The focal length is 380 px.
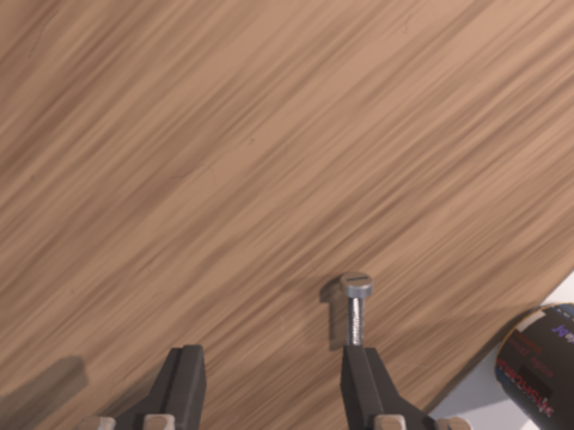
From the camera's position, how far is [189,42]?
13.7cm

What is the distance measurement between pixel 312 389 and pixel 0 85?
0.197 m

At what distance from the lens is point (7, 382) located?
0.168 meters

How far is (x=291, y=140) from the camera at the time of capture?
0.157 metres

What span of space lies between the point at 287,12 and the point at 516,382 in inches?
8.23

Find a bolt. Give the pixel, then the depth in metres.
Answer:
(356, 293), 0.172 metres

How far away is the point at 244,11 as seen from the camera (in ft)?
0.451

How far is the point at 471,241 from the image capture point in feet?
0.633

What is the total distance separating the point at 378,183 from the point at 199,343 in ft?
0.372

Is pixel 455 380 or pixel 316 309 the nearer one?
pixel 316 309

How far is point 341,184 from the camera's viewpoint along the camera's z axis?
0.552 feet

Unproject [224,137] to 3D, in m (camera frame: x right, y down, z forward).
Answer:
(-0.025, -0.031, 0.151)

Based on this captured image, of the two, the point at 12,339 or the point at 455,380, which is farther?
the point at 455,380

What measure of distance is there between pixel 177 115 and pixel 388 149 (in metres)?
0.089

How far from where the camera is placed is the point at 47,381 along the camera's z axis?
0.172 m

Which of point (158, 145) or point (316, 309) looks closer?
point (158, 145)

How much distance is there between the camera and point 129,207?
15.3 centimetres

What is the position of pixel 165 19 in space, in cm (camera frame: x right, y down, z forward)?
(-4.3, -7.0, 13.3)
